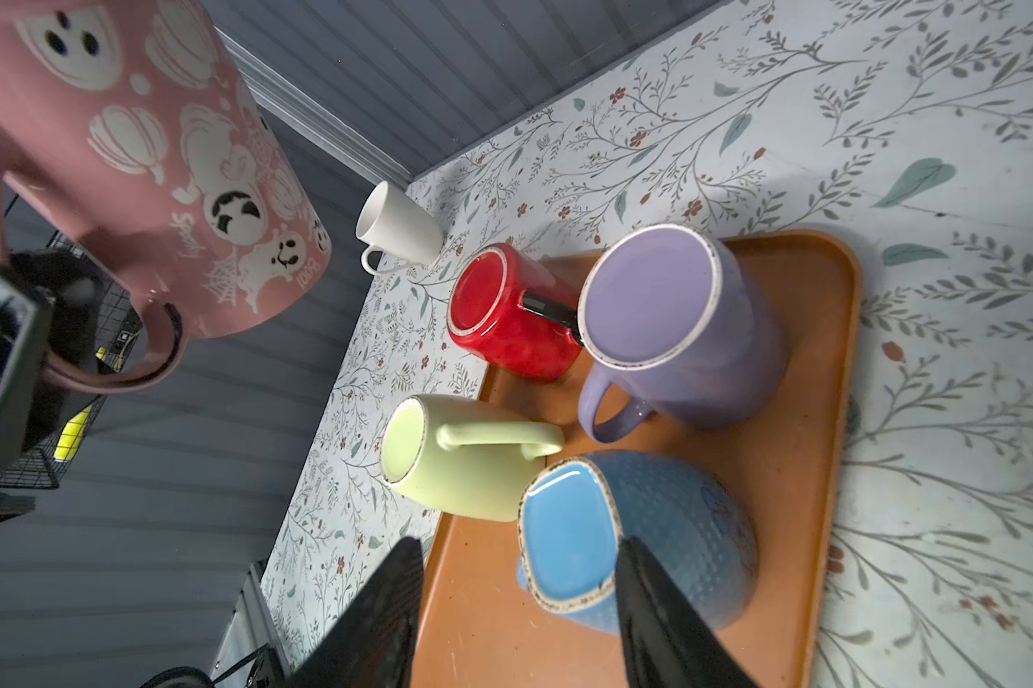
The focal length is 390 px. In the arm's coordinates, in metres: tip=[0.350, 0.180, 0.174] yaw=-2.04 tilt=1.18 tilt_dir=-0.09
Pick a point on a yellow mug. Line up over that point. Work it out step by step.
Yellow mug: at (460, 454)
Spot straight below the gripper: (664, 570)
Offset right in the image ≈ -0.126 m
Offset up in the image ≈ 0.068 m
Image right, in the arm's axes = (cos(yaw), sin(yaw)) = (cos(-2.04), sin(-2.04)) = (-0.452, -0.892)
Image up, in the arm's axes = (-sin(yaw), cos(yaw)) = (0.892, -0.452)
Move = offset right × image right + offset up × image up = -0.126 × (-0.452, -0.892) + 0.068 × (0.892, -0.452) = (0.118, 0.082) m
Target = tip + move = (0.350, 0.180) + (0.118, 0.082) = (0.468, 0.262) m
Length of the move = √(0.118² + 0.082²) = 0.144 m
Already lined up (within 0.02 m)? 0.144 ≥ 0.02, so no
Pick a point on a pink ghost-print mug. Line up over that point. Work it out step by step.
Pink ghost-print mug: at (148, 150)
Spot straight below the gripper: (664, 570)
Offset right in the image ≈ -0.070 m
Offset up in the image ≈ 0.111 m
Image right, in the arm's axes = (cos(yaw), sin(yaw)) = (cos(-2.04), sin(-2.04)) = (-0.452, -0.892)
Image up, in the arm's axes = (-sin(yaw), cos(yaw)) = (0.892, -0.452)
Move = offset right × image right + offset up × image up = -0.070 × (-0.452, -0.892) + 0.111 × (0.892, -0.452) = (0.131, 0.012) m
Target = tip + move = (0.350, 0.180) + (0.131, 0.012) = (0.481, 0.192) m
Length of the move = √(0.131² + 0.012²) = 0.132 m
Already lined up (within 0.02 m)? 0.132 ≥ 0.02, so no
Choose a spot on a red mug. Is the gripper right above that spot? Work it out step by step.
Red mug: at (507, 310)
Spot straight below the gripper: (664, 570)
Offset right in the image ≈ -0.078 m
Offset up in the image ≈ 0.149 m
Image right, in the arm's axes = (cos(yaw), sin(yaw)) = (cos(-2.04), sin(-2.04)) = (-0.452, -0.892)
Image up, in the arm's axes = (-sin(yaw), cos(yaw)) = (0.892, -0.452)
Move = offset right × image right + offset up × image up = -0.078 × (-0.452, -0.892) + 0.149 × (0.892, -0.452) = (0.168, 0.002) m
Target = tip + move = (0.350, 0.180) + (0.168, 0.002) = (0.518, 0.182) m
Length of the move = √(0.168² + 0.002²) = 0.168 m
Lined up (within 0.02 m)? 0.168 ≥ 0.02, so no
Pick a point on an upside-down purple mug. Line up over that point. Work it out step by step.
Upside-down purple mug: at (675, 323)
Spot straight below the gripper: (664, 570)
Offset right in the image ≈ 0.030 m
Offset up in the image ≈ 0.087 m
Image right, in the arm's axes = (cos(yaw), sin(yaw)) = (cos(-2.04), sin(-2.04)) = (-0.452, -0.892)
Image up, in the arm's axes = (-sin(yaw), cos(yaw)) = (0.892, -0.452)
Move = offset right × image right + offset up × image up = 0.030 × (-0.452, -0.892) + 0.087 × (0.892, -0.452) = (0.064, -0.066) m
Target = tip + move = (0.350, 0.180) + (0.064, -0.066) = (0.414, 0.114) m
Length of the move = √(0.064² + (-0.066)²) = 0.092 m
Already lined up (within 0.02 m)? 0.092 ≥ 0.02, so no
